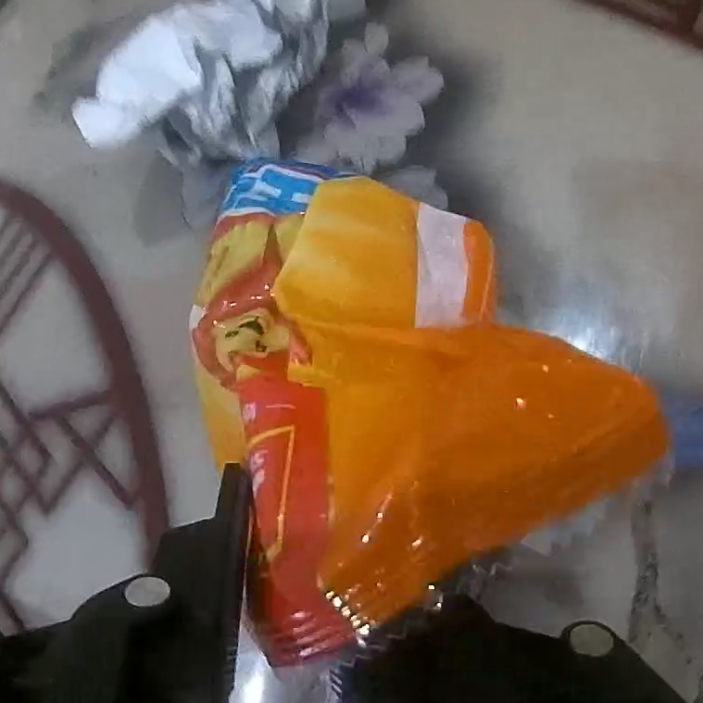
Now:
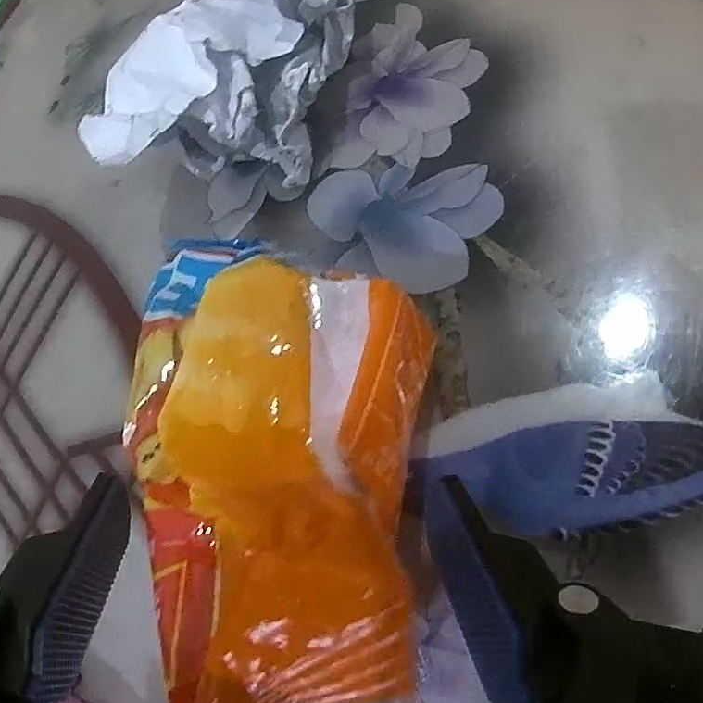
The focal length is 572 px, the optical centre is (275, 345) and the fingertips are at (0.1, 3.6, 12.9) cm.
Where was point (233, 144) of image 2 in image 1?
[211, 138]
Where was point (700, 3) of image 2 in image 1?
[646, 38]
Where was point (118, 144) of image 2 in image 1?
[109, 128]
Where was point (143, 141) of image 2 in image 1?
[131, 128]
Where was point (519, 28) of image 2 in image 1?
[476, 52]
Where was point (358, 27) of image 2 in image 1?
[330, 43]
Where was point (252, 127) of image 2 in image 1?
[229, 125]
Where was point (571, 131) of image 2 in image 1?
[516, 144]
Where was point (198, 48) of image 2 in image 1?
[187, 47]
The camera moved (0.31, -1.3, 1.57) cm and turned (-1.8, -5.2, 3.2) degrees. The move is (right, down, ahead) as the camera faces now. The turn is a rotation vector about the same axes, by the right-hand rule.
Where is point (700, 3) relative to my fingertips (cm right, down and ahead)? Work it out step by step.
Match in image 1: (646, 38)
Lens distortion: too large to triangulate
Estimated depth ≈ 11.7 cm
Right of the camera ≈ 13.4 cm
Down from the camera ≈ -10.8 cm
Offset = (right, down, depth) − fingertips = (13.4, -10.8, 11.7) − (0.1, 3.6, 12.9) = (13.3, -14.4, -1.2) cm
If I closed now, would that point be between the fingertips? no
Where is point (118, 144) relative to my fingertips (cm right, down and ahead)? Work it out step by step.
Match in image 1: (109, 128)
Lens distortion: too large to triangulate
Estimated depth ≈ 14.5 cm
Right of the camera ≈ -4.3 cm
Down from the camera ≈ -5.5 cm
Offset = (right, down, depth) − fingertips = (-4.3, -5.5, 14.5) − (0.1, 3.6, 12.9) = (-4.4, -9.1, 1.6) cm
If I closed now, would that point be between the fingertips? no
